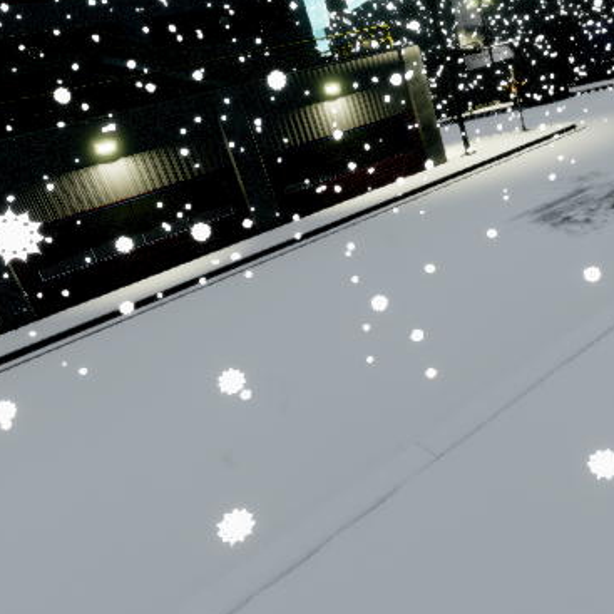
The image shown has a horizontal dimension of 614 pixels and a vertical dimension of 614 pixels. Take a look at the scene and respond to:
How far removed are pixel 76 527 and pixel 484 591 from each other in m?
4.50

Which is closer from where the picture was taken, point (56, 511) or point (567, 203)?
point (56, 511)

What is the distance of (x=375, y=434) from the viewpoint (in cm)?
565

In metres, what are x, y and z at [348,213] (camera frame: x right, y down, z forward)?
(1.44, -3.06, 17.04)

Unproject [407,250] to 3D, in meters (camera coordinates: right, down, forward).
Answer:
(2.32, -1.31, 11.83)

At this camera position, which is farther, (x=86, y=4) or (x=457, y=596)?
(x=86, y=4)

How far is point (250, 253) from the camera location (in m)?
15.9

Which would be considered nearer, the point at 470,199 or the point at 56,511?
the point at 56,511

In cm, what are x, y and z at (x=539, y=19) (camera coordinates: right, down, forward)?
(2577, -3198, 5352)

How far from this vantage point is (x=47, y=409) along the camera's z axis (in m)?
10.00

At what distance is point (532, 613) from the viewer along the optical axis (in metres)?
2.98

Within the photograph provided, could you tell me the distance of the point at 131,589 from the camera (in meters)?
4.94

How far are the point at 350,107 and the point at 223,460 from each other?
16.8 m

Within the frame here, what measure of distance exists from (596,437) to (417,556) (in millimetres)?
1662

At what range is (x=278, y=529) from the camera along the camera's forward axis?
4758 mm

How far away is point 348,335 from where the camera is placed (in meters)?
8.38

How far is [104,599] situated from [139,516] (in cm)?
101

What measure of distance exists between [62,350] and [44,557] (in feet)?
27.4

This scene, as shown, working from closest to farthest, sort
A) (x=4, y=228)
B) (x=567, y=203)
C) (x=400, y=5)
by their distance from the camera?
(x=4, y=228) < (x=567, y=203) < (x=400, y=5)

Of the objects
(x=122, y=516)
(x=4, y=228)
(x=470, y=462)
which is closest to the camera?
(x=4, y=228)

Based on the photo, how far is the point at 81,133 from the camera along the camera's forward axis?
16.7m

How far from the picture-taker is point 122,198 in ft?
57.2

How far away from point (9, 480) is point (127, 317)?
6.83 metres
